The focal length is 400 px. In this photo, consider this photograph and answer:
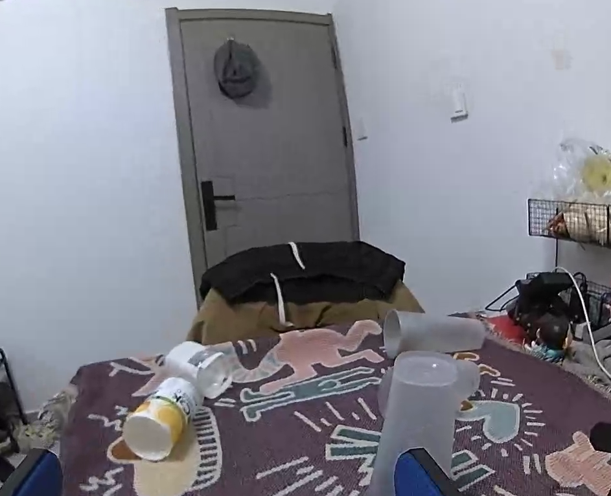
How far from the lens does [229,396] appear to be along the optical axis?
55.7 centimetres

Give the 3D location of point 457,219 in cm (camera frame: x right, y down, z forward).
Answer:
(57.7, -12.6, 143.7)

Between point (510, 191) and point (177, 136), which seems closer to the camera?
point (510, 191)

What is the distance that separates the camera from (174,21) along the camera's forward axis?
173.2cm

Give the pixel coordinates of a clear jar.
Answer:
(199, 367)

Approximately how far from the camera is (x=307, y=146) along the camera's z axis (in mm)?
2042

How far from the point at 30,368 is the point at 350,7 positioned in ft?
8.23

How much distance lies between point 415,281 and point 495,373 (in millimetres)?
1143

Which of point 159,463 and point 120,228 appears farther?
point 120,228

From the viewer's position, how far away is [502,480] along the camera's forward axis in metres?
0.34

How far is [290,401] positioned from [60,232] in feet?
5.20

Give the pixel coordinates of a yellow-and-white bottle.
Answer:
(164, 425)

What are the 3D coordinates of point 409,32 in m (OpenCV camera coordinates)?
(0.473, -0.928, 1.482)

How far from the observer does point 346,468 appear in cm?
38.3

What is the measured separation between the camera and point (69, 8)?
1519 millimetres

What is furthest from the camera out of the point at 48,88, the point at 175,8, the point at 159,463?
the point at 175,8

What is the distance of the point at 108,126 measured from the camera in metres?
1.67

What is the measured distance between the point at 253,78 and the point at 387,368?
1.59m

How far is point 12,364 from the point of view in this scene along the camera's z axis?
5.096 ft
